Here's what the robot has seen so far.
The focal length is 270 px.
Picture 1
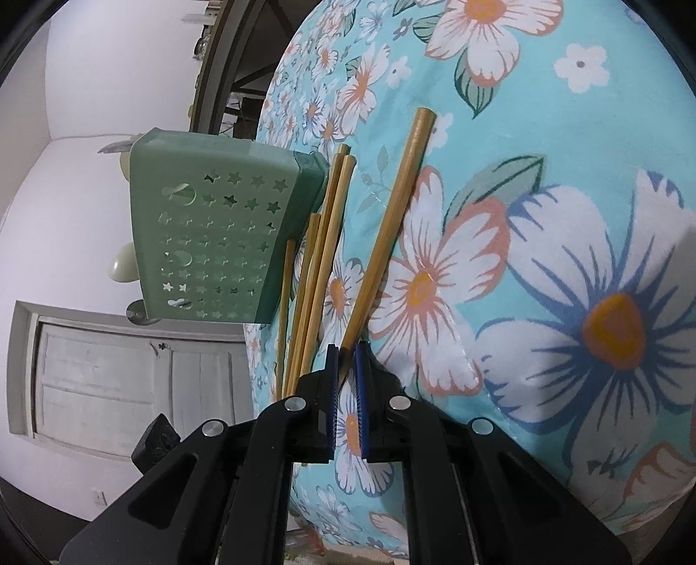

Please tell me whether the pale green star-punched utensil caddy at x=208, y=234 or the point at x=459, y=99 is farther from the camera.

The pale green star-punched utensil caddy at x=208, y=234

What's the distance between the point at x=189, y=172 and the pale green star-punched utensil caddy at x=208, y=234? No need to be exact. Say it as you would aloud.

Five centimetres

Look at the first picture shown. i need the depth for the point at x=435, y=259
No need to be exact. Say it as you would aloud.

Eight centimetres

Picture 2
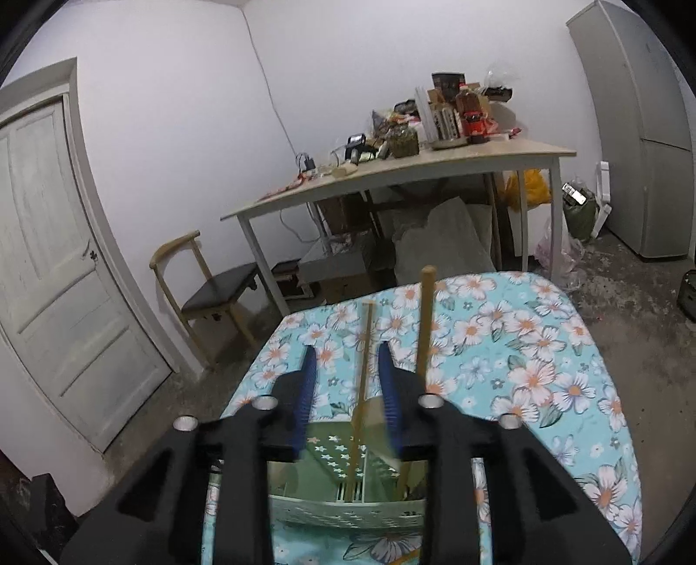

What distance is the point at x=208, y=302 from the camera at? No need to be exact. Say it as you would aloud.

One hundred nine centimetres

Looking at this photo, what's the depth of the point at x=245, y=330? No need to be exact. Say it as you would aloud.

One hundred thirteen centimetres

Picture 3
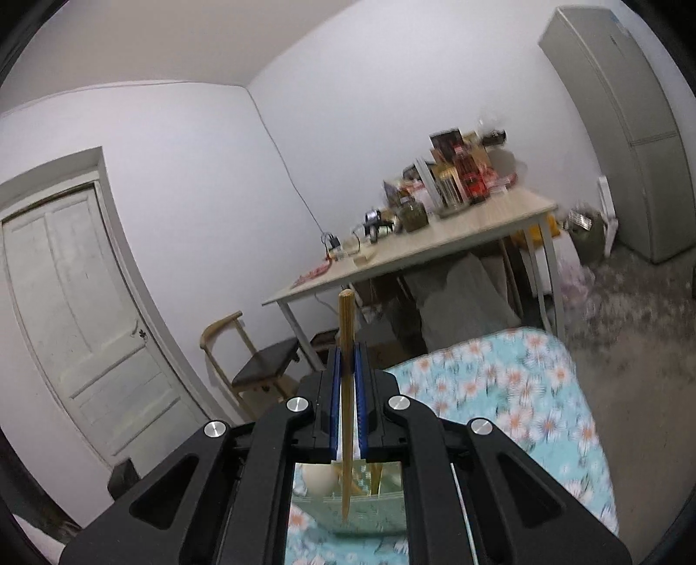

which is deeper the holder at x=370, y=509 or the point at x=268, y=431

The holder at x=370, y=509

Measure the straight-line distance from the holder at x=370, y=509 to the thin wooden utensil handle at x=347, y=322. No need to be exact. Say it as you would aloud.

Twenty-six centimetres

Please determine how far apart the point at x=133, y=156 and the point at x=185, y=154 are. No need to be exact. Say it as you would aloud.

Forty-two centimetres

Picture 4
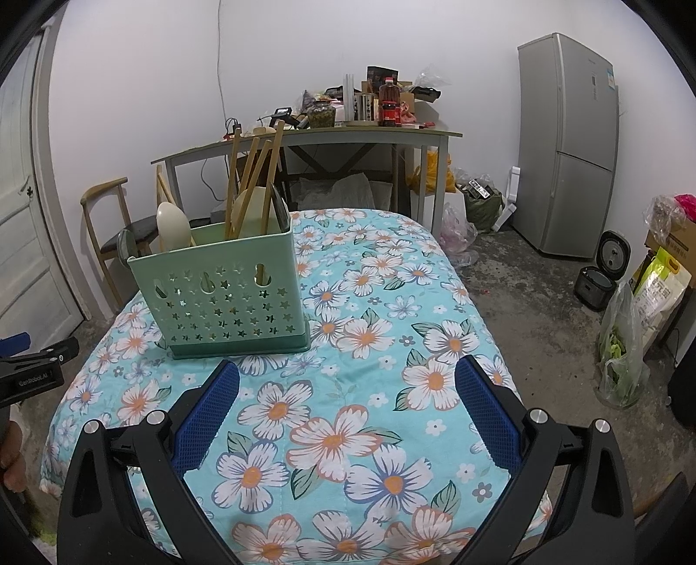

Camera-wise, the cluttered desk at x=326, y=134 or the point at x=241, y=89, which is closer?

The cluttered desk at x=326, y=134

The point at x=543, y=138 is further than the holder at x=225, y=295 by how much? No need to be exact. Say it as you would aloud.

One hundred centimetres

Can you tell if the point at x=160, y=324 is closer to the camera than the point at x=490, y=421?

No

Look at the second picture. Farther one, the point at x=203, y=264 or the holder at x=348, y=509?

The point at x=203, y=264

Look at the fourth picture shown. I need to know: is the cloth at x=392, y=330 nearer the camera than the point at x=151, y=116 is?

Yes

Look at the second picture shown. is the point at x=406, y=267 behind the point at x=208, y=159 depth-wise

No

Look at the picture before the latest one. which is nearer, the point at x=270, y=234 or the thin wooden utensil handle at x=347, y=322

The thin wooden utensil handle at x=347, y=322

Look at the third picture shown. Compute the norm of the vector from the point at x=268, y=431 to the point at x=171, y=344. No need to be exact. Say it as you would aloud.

One hundred fifty-nine centimetres

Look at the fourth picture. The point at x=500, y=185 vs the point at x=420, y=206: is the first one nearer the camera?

No

